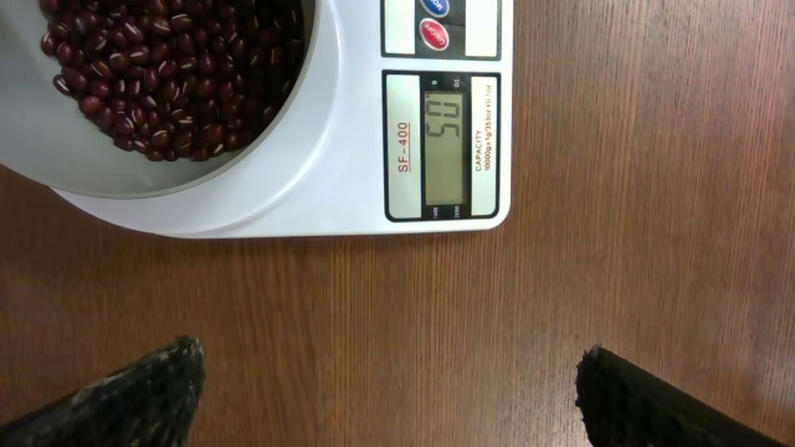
Which way, and how far, should the hand shift sideways to be centered on the scale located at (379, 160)? Use cm. 0.8 left
camera view, up or down, to get the fingers pointed at the scale up
How big is the sideways gap from the hand to the display located at (445, 173), and which way? Use cm. 2.3 right
how far forward must the claw go to be level with the display located at (445, 173)
Use cm. Digits only. 11.2
How far ahead of the fingertips, along the gripper's axis, is the scale? Use cm. Digits only. 10.8
How much up-down offset separates the display located at (445, 173) from the TCP's approach line in the tool frame? Use cm. 1.0 up
